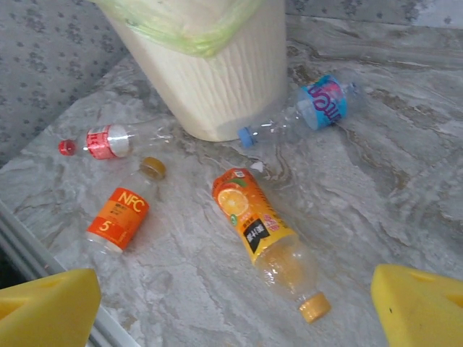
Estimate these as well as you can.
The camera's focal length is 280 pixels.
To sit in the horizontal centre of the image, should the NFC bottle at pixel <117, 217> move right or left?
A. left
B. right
B
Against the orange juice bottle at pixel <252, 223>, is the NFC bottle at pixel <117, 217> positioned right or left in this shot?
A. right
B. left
B
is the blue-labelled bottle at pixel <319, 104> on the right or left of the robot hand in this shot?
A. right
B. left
A
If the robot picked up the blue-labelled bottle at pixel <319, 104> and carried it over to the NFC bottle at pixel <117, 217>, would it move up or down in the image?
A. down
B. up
A
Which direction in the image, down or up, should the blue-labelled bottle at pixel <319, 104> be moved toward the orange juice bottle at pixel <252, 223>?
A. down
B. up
A
